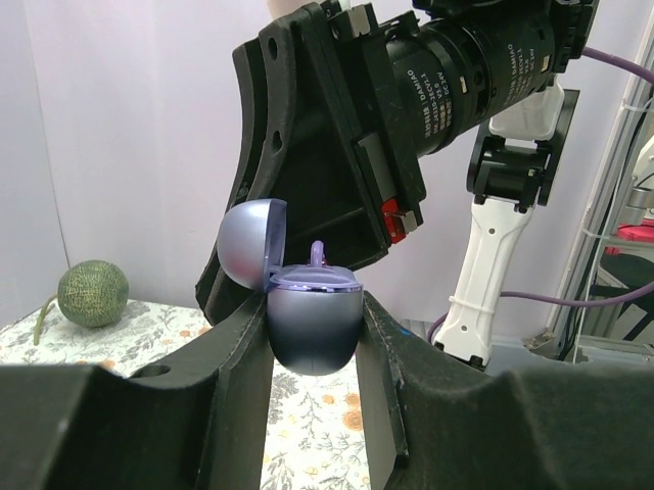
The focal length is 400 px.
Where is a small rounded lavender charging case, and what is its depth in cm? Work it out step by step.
Location: (314, 298)
Endpoints: (247, 201), (344, 364)
Size in pixels = √((344 - 247)² + (364 - 201)²) = 190 px
Actual size ≈ 5.2 cm
Depth = focal length × actual size / size in pixels = 400 × 5.2 / 190 = 10.9 cm
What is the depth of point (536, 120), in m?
0.376
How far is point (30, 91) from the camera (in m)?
0.745
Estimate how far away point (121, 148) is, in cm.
77.8
